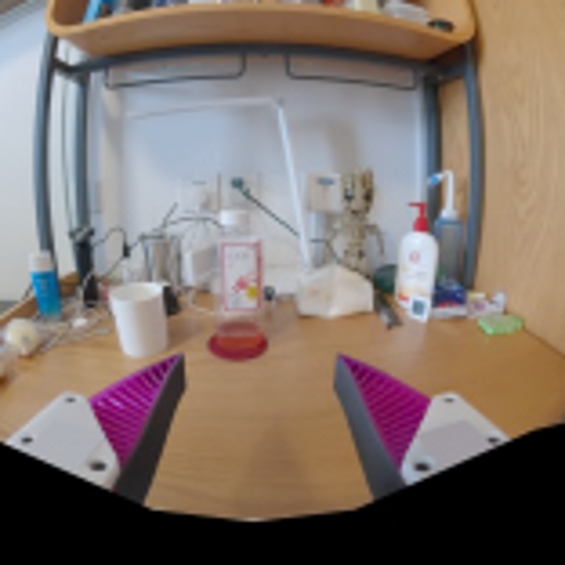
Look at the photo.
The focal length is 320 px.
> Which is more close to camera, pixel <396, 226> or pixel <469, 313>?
Pixel <469, 313>
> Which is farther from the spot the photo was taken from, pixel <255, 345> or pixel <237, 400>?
Pixel <255, 345>
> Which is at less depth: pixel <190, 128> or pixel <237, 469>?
Pixel <237, 469>
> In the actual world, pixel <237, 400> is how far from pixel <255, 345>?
Around 11.8 centimeters
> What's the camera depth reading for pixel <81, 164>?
Around 57.3 centimeters
